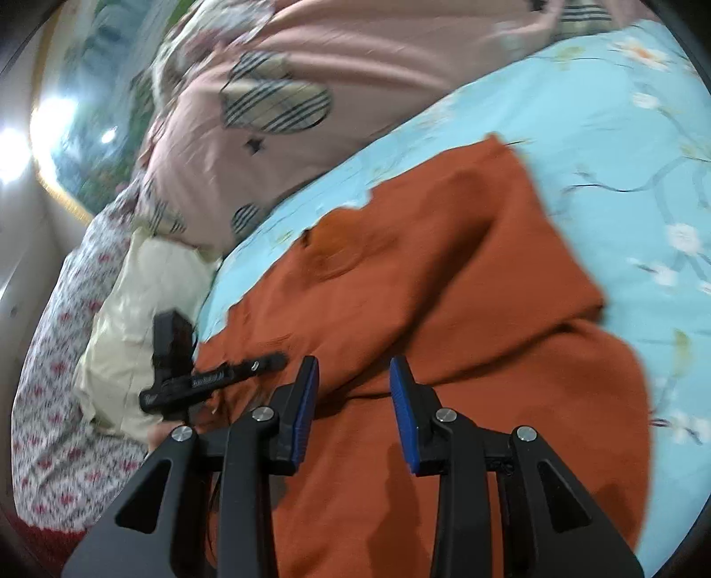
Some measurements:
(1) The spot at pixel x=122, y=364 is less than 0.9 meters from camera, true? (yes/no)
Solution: Yes
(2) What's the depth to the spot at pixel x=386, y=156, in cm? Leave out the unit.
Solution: 37.9
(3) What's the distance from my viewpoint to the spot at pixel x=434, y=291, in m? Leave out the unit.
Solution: 0.206
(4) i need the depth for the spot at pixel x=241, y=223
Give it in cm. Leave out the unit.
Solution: 61.7
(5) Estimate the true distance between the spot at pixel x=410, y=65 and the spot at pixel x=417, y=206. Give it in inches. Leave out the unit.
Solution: 10.0
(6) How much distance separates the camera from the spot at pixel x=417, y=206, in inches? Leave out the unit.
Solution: 10.6
